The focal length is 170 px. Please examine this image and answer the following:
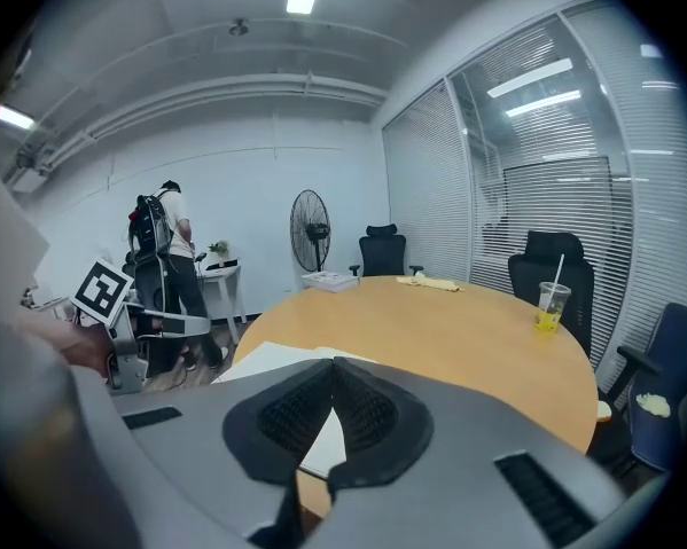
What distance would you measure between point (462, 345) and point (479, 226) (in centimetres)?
117.6

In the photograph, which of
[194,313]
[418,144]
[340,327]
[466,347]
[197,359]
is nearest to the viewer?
[466,347]

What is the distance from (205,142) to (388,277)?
252.7 cm

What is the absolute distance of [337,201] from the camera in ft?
6.79

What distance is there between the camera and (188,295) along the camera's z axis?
95.5cm

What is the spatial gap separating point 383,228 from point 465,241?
2.902 ft

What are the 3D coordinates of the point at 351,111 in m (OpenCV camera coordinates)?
(0.139, -2.317, 1.913)

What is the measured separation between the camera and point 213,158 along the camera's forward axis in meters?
1.50

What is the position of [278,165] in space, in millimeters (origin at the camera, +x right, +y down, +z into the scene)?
(-773, -1306, 1781)

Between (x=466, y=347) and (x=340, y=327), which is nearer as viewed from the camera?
(x=466, y=347)

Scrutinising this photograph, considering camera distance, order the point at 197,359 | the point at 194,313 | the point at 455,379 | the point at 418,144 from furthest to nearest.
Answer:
1. the point at 418,144
2. the point at 197,359
3. the point at 194,313
4. the point at 455,379

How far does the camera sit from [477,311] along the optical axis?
48.6 cm

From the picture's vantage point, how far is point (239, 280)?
6.204 ft

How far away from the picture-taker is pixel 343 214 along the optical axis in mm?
2116

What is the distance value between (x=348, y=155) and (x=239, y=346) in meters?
2.41

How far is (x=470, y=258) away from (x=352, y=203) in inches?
59.06

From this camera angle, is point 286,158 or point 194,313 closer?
point 194,313

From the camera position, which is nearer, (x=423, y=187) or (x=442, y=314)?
(x=442, y=314)

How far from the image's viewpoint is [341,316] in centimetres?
52.9

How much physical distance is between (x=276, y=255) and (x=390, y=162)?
1.79 m

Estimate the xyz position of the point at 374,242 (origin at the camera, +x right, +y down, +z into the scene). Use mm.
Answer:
(343, -354, 1880)

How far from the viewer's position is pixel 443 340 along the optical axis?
1.209 feet

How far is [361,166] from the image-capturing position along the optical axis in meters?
2.06
